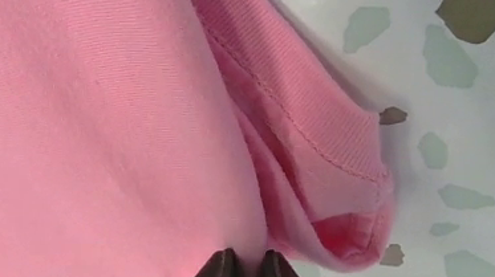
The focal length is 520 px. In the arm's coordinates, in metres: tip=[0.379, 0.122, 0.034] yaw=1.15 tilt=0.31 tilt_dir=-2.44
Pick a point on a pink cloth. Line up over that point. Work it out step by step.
Pink cloth: at (69, 105)
Spot straight below the gripper: (251, 252)
Error right in the picture ≈ -0.058 m
Error up in the picture ≈ 0.033 m
Picture right, in the arm's axes = (cos(yaw), sin(yaw)) = (cos(1.15), sin(1.15)) = (0.408, 0.913)
Picture up, in the arm's axes = (-sin(yaw), cos(yaw)) = (-0.913, 0.408)
Move = error right × picture right + error up × picture up = -0.058 × (0.408, 0.913) + 0.033 × (-0.913, 0.408) = (-0.054, -0.039) m
Goal = tip + move = (0.379, 0.122) + (-0.054, -0.039) = (0.325, 0.083) m
Length of the move = √((-0.054)² + (-0.039)²) = 0.067 m
Lined up to begin with (within 0.02 m)? 0.067 ≥ 0.02, so no
